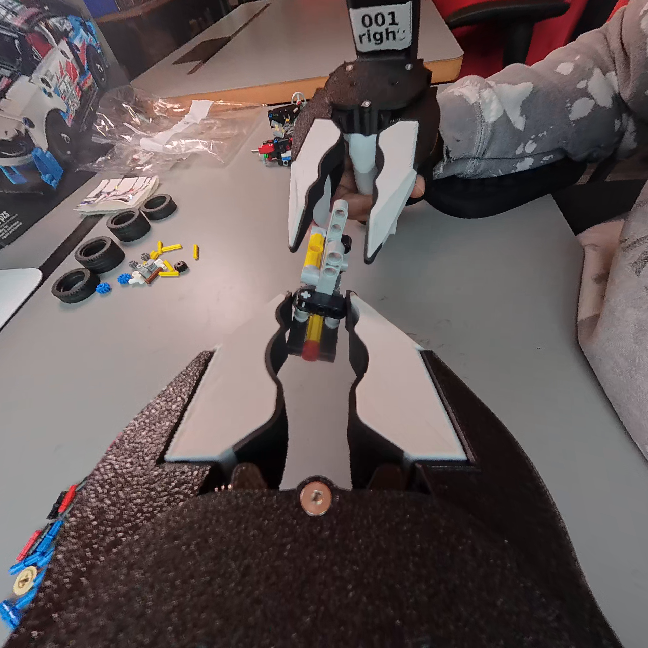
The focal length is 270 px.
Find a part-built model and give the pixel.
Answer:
(278,140)

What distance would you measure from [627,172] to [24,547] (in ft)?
4.797

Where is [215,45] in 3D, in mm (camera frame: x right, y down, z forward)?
(-322, -825, 804)

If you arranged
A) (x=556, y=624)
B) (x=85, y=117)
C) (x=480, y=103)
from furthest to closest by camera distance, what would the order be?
1. (x=85, y=117)
2. (x=480, y=103)
3. (x=556, y=624)

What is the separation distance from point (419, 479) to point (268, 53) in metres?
0.924

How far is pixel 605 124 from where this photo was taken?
0.807 ft

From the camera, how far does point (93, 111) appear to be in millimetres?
467

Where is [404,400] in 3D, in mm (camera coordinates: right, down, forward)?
(23, 22, 77)

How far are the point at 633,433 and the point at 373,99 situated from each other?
268 millimetres

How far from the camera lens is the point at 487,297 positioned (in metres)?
0.234

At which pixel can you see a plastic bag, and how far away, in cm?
(164, 133), 46.3 cm

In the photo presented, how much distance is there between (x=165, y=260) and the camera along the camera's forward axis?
0.315m

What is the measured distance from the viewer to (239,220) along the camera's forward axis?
349mm

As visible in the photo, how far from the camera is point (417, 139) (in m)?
0.176

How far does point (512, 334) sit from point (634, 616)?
0.154 meters

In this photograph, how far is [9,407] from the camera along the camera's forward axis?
0.237 meters

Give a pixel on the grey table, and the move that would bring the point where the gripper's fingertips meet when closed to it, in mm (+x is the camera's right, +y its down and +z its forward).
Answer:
[175, 350], offset (-135, 39, 95)

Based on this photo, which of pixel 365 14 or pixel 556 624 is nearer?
pixel 556 624

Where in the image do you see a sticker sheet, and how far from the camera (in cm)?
(119,189), 42.1 cm

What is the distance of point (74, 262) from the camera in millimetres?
346

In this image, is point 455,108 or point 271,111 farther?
point 271,111
